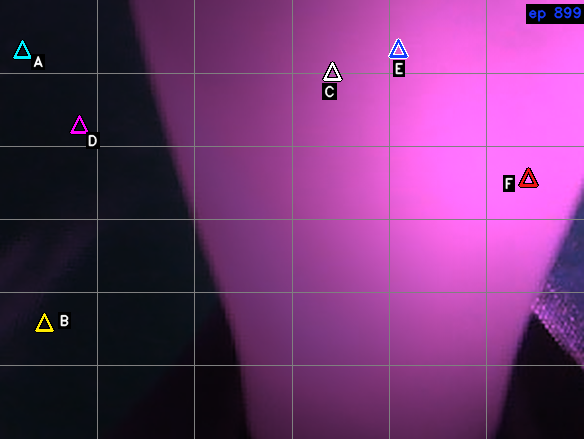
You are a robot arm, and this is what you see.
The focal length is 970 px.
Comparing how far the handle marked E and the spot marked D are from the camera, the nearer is the handle marked E.
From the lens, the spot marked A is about 21 cm away.
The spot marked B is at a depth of 24 cm.
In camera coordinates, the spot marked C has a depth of 8 cm.
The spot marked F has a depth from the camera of 9 cm.
